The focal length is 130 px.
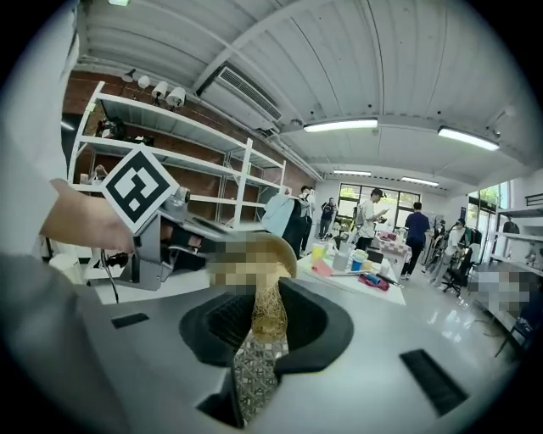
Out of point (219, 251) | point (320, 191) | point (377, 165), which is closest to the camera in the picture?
point (219, 251)

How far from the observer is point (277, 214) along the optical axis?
1115mm

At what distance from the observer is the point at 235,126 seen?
219.3 centimetres

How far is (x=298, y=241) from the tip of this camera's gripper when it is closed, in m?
1.069

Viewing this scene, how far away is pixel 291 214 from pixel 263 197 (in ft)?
6.083

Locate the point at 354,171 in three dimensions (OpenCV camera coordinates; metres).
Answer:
(2.628, -1.334, 3.478)

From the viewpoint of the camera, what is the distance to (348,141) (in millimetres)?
2577

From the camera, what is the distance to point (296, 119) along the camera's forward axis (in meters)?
1.788

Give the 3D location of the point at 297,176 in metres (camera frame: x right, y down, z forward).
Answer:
(0.919, -1.272, 4.184)

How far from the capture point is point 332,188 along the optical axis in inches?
191.04

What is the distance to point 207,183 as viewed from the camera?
204.0cm

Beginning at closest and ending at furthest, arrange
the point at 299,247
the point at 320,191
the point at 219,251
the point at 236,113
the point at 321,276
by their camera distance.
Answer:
the point at 219,251, the point at 321,276, the point at 299,247, the point at 236,113, the point at 320,191

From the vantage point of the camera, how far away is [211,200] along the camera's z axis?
1531mm

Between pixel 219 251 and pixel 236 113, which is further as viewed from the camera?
pixel 236 113

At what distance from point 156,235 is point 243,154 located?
2376mm

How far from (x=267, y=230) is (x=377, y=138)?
120.18 inches

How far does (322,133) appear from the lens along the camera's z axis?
8.334ft

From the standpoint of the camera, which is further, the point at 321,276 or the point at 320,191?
the point at 320,191

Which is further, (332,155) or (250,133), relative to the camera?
(332,155)

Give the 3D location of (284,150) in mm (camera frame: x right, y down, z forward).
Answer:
(372, -1647, 3088)

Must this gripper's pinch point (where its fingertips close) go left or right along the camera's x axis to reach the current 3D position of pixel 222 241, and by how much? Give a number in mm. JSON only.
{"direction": "left", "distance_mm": 53}

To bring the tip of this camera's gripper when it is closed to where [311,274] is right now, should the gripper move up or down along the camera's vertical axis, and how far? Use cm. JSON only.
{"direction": "down", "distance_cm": 26.7}

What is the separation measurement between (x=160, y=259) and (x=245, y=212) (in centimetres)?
273.9

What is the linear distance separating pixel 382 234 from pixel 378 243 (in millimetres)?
615

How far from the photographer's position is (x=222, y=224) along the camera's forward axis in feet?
6.918

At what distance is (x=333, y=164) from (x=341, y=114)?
7.061 ft

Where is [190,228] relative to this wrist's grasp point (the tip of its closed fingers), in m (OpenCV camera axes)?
(-0.080, -0.037, 0.020)
